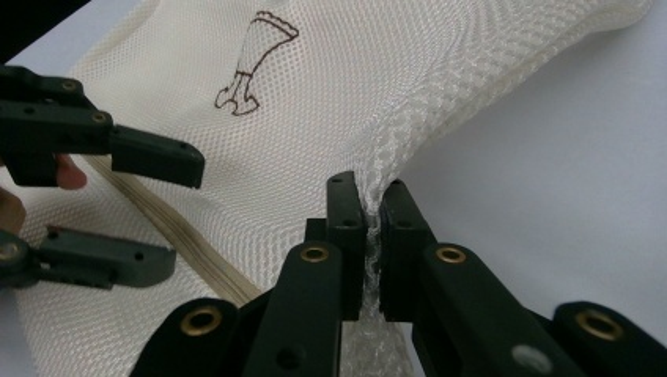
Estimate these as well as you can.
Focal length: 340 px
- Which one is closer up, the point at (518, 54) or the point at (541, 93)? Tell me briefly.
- Looks like the point at (518, 54).
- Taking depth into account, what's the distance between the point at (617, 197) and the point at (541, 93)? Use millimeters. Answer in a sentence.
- My estimate is 64 mm.
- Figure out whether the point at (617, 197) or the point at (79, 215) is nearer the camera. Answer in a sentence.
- The point at (617, 197) is closer to the camera.
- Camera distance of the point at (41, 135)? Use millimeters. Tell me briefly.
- Depth: 127 mm.
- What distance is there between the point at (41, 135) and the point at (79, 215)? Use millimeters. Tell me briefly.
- Close to 86 mm.
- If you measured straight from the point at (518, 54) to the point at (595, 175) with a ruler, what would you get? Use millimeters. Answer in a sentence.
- I'd say 80 mm.
